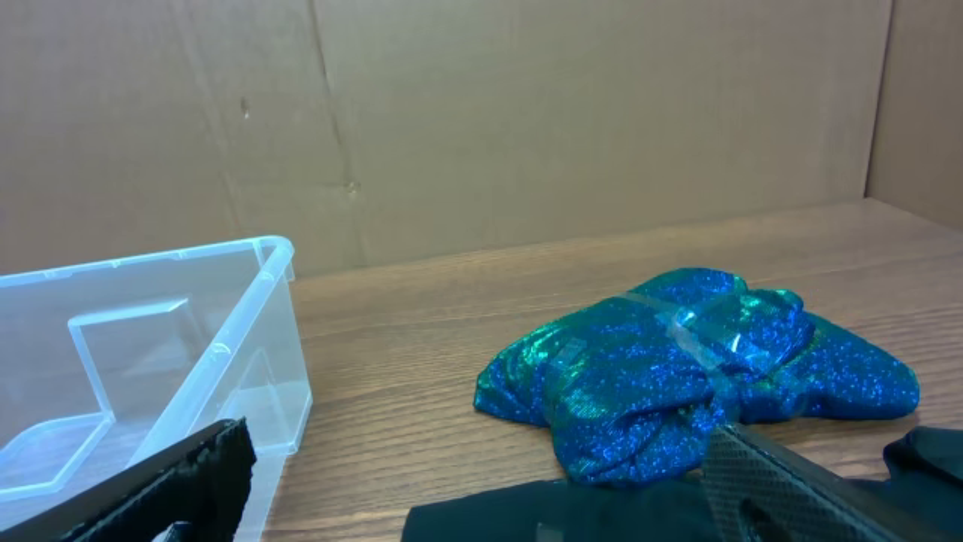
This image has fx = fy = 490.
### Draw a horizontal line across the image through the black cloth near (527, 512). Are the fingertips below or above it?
Above.

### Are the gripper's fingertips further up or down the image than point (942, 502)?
Up.

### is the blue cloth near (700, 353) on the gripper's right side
Yes.

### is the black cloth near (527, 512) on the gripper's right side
Yes.

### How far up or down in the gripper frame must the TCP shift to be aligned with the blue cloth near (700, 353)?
Down by 10.9 centimeters.

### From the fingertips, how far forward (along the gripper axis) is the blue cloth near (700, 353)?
About 19.4 centimeters.

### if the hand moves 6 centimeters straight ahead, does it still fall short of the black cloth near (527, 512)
Yes.

